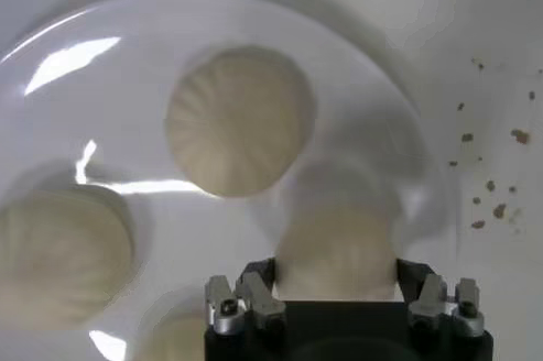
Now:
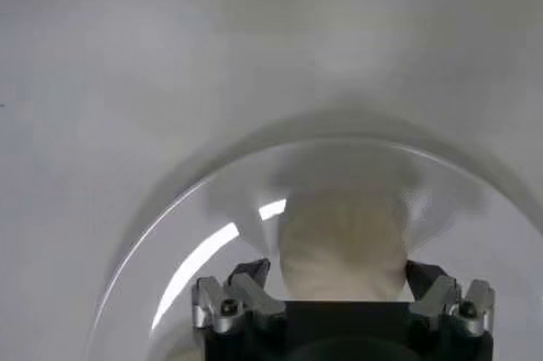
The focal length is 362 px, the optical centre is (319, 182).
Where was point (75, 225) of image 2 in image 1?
out of view
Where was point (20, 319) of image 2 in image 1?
out of view
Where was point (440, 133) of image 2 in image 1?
[368, 37]
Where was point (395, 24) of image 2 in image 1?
out of view
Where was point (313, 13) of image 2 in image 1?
out of view
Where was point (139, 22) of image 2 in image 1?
out of view
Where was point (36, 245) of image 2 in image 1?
out of view
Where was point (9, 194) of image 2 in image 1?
out of view
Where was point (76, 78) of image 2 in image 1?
out of view
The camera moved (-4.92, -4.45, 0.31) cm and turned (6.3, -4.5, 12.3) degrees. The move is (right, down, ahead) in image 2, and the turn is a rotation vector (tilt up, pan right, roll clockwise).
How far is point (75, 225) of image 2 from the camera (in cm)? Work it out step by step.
Same point in image 1: out of view, so can't triangulate
Depth by eye ≈ 24.2 cm
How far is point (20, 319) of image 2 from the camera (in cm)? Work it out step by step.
Same point in image 1: out of view, so can't triangulate
Depth by eye ≈ 24.1 cm
